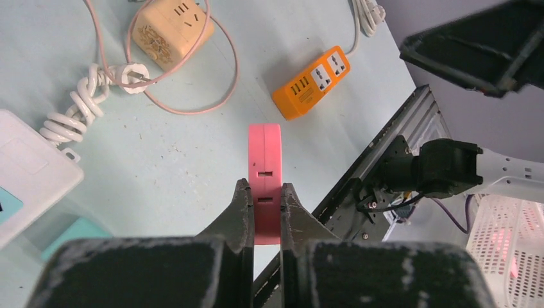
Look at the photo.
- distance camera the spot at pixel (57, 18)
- approx. 10.4 inches
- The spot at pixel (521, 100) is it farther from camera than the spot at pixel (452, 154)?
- yes
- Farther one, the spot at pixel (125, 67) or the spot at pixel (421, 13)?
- the spot at pixel (421, 13)
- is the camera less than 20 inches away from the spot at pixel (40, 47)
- yes
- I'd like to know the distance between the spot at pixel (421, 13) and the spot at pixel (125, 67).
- approx. 24.5 inches
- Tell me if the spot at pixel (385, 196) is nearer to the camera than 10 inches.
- no
